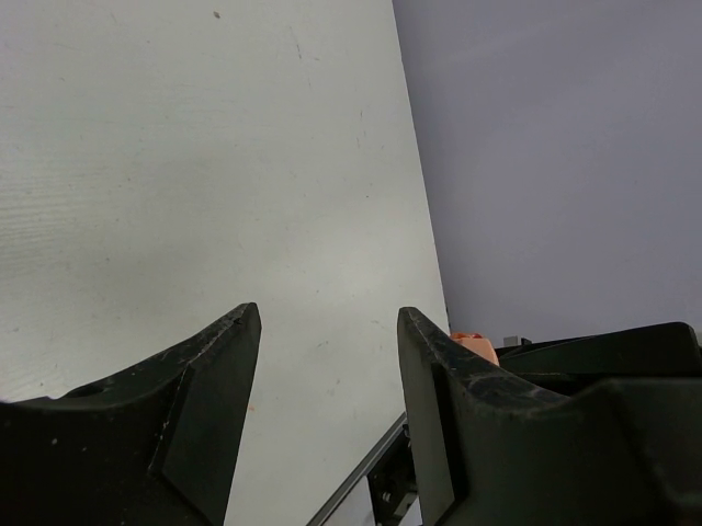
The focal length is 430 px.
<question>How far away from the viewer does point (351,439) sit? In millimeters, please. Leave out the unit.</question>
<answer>490</answer>
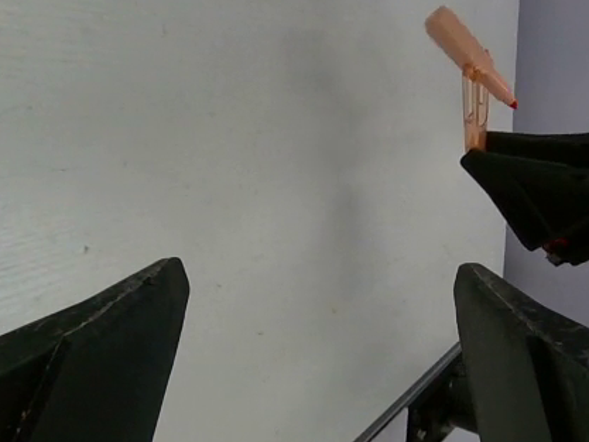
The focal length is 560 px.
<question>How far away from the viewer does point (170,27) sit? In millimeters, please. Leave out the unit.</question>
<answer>291</answer>
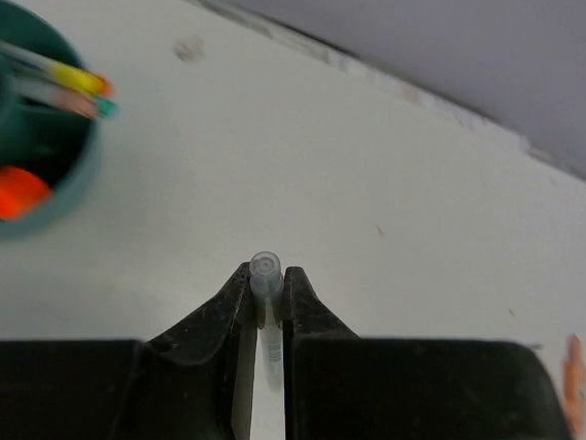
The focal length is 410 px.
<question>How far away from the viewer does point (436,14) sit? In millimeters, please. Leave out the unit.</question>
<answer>412</answer>
